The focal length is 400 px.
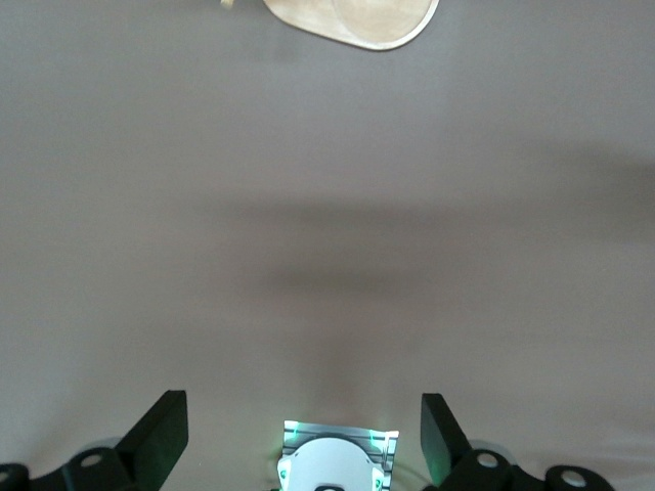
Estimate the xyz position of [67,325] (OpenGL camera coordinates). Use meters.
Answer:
(-0.428, -0.123, -0.638)

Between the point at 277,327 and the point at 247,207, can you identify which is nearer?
the point at 247,207

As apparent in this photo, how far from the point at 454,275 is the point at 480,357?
0.488 feet

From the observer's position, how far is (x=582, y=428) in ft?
2.143

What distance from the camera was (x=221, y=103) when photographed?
1.666ft

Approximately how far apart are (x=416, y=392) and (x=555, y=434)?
0.821ft

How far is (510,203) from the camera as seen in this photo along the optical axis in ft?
1.744

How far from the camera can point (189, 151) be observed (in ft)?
1.742

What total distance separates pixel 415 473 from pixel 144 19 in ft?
2.669

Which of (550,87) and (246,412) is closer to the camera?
(550,87)

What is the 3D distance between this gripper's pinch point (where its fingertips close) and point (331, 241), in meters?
0.407

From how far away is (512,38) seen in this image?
46.5cm

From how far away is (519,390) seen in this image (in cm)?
63.4

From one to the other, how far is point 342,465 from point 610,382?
0.446 meters

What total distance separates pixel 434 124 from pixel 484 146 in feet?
0.236

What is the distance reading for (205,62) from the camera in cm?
49.2

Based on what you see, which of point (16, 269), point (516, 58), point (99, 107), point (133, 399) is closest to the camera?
point (516, 58)

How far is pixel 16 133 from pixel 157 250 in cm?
23.8

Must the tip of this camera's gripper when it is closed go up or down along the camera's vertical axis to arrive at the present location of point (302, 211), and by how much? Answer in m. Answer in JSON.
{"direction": "up", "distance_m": 0.116}

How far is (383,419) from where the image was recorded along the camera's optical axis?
26.37 inches

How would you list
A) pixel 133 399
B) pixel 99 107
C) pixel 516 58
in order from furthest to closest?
pixel 133 399 → pixel 99 107 → pixel 516 58

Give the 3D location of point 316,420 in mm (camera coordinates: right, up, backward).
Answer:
(-24, -293, -678)

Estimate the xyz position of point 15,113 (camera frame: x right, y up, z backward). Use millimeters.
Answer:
(-420, 183, -525)

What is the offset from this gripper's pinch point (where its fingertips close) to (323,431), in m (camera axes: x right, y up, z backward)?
(-0.001, -0.252, -0.521)

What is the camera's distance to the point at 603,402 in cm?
63.3

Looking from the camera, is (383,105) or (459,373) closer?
(383,105)

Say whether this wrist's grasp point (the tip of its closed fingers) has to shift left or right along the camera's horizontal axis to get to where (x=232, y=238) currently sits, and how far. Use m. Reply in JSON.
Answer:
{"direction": "left", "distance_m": 0.130}
